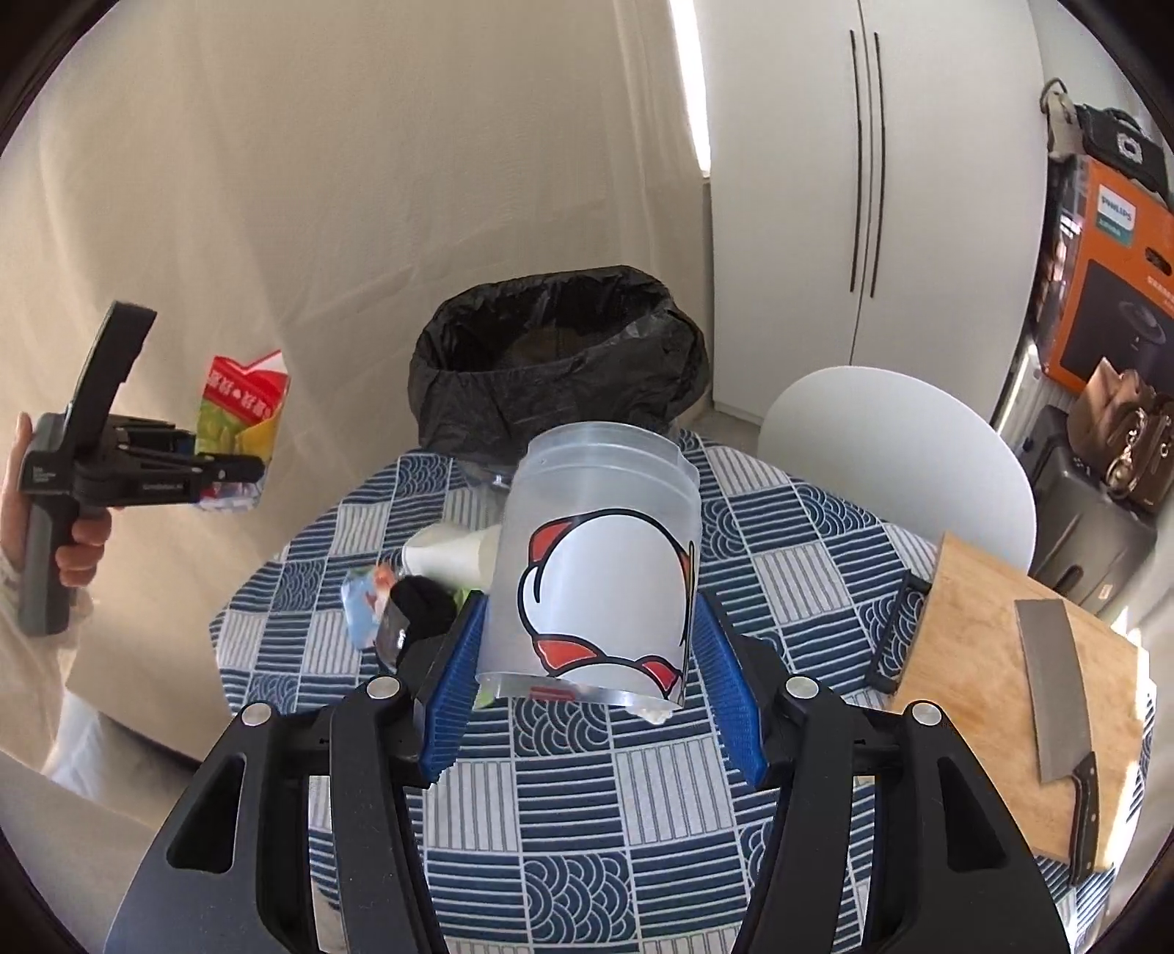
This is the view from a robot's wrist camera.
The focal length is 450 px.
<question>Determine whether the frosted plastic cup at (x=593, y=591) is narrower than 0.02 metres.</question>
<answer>Nope</answer>
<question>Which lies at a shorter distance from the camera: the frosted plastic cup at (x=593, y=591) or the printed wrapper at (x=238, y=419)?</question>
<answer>frosted plastic cup</answer>
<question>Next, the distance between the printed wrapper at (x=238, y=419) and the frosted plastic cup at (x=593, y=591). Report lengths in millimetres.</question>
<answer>287</answer>
